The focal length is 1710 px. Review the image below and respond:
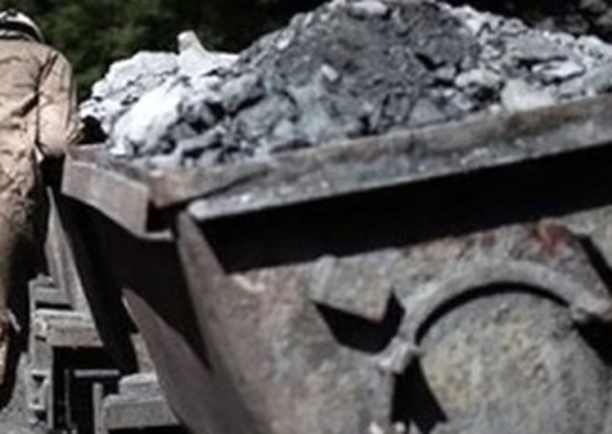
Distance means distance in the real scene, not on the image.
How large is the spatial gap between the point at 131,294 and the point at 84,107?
1.27 metres

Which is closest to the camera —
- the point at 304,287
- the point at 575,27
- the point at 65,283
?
the point at 304,287

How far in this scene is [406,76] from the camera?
4.06 metres

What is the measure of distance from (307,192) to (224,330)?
364 mm

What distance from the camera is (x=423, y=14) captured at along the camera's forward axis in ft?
14.1

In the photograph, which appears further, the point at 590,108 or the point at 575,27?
the point at 575,27

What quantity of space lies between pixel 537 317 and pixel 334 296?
1.54 feet

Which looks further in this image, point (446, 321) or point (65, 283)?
point (65, 283)

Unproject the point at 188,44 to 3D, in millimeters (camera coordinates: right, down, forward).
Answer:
(-412, -607, 5994)

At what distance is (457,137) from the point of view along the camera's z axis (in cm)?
376

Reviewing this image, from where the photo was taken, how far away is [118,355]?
6.02 meters

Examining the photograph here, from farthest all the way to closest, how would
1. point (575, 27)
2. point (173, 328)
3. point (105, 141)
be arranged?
point (575, 27), point (105, 141), point (173, 328)

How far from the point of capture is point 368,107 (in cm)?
398

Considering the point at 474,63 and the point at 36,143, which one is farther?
the point at 36,143

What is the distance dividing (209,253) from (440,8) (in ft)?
3.51

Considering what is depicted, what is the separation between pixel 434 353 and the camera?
3801 mm

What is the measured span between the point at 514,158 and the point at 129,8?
1698 centimetres

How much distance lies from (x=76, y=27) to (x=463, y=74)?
56.9 feet

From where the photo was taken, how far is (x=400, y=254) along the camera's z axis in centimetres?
379

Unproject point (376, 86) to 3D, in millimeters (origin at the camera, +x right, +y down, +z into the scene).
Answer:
(164, -307, 4040)

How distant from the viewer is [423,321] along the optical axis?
3.77m

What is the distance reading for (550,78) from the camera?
4.17 meters

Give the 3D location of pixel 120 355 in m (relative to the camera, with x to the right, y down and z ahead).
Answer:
(-0.65, 0.49, 6.00)
